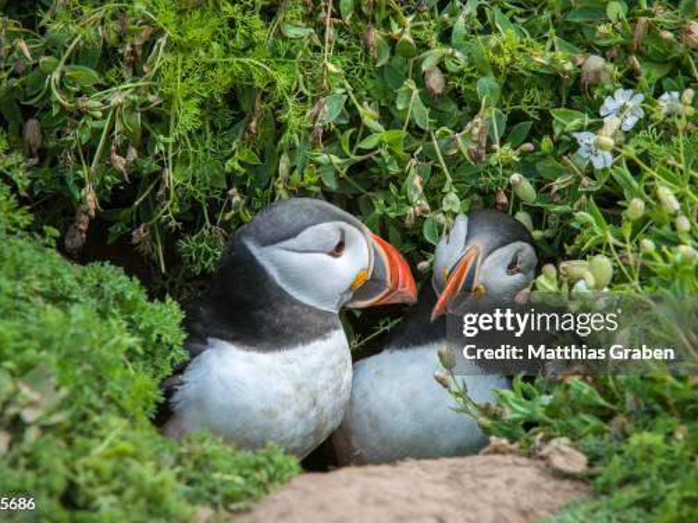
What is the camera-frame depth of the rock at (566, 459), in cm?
604.7
